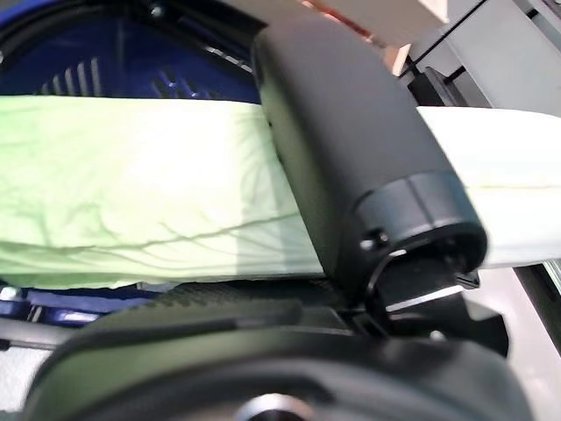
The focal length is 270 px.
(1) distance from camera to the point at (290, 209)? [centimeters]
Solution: Relative to the camera, the point at (290, 209) sits at a depth of 8.9 cm.
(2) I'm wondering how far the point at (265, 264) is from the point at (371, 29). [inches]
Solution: Measured in 3D, the distance from the point at (371, 29) to the point at (265, 264) is 13.7 in.
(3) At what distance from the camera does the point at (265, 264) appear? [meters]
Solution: Seen from the camera, the point at (265, 264) lies at a depth of 0.090 m.
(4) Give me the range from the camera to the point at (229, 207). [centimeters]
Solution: The camera is separated from the point at (229, 207) by 8.9 cm.
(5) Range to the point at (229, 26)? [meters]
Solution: The distance between the lens and the point at (229, 26) is 0.292 m.
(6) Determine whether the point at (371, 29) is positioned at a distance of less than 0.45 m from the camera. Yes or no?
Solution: yes
